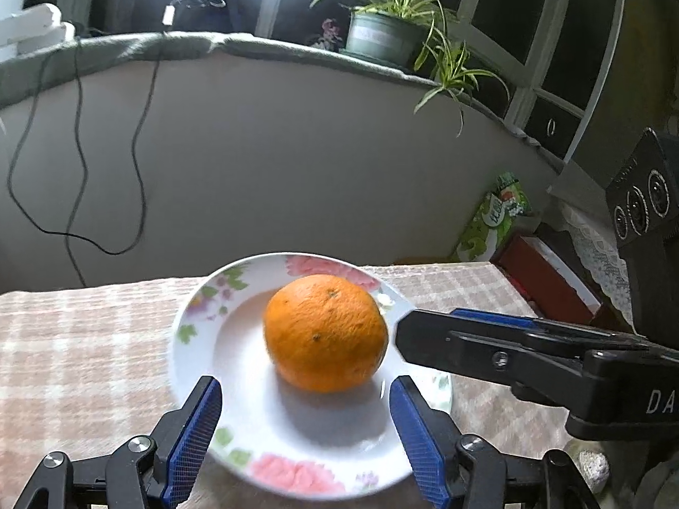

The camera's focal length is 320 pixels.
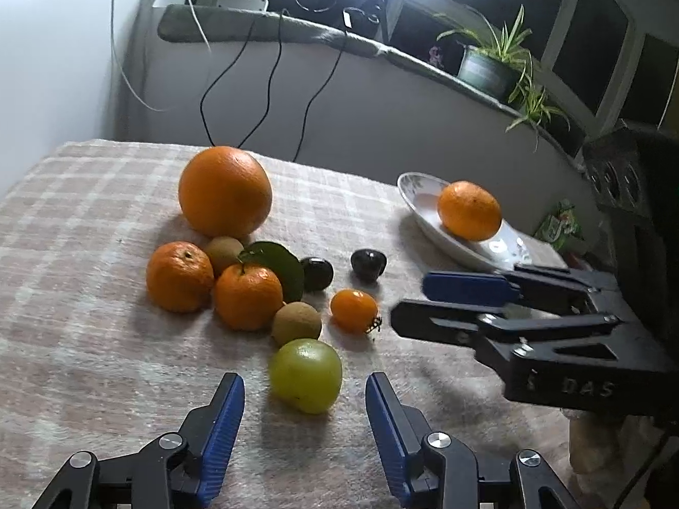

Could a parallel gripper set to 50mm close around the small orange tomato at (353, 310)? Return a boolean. True
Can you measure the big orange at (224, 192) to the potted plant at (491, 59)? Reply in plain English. They're about 768mm apart.
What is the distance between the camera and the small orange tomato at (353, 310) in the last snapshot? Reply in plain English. I'd say 182mm.
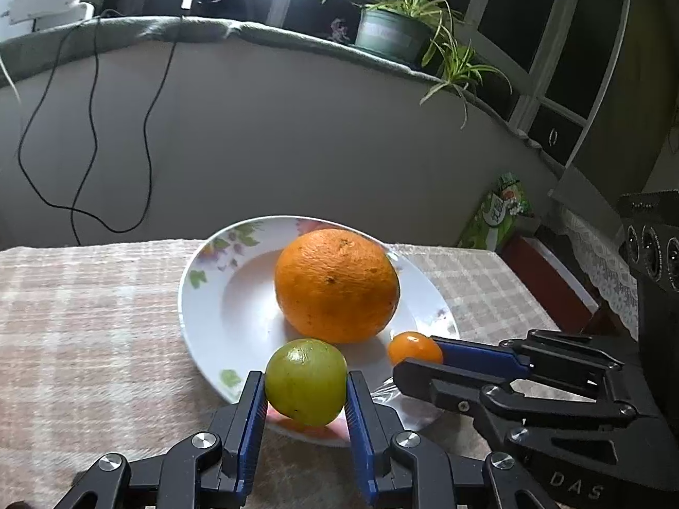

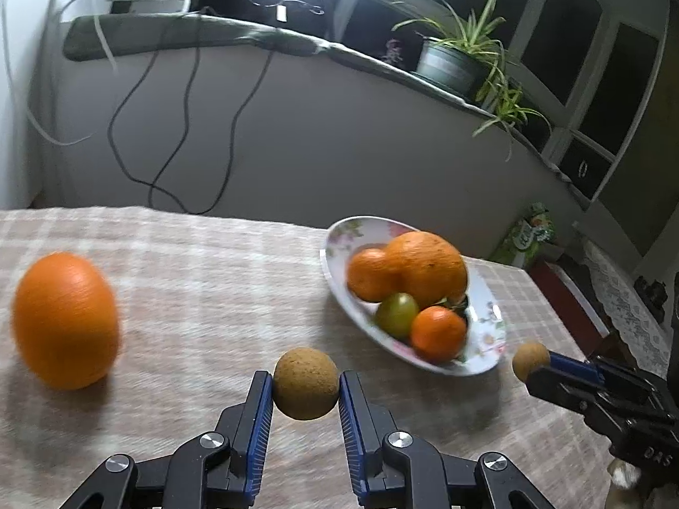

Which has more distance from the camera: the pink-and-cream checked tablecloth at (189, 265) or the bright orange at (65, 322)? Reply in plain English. The pink-and-cream checked tablecloth sits farther back.
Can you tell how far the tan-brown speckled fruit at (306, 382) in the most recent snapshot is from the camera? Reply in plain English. It's roughly 109mm from the lens.
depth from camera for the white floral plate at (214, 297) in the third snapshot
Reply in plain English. Somewhere near 179mm.
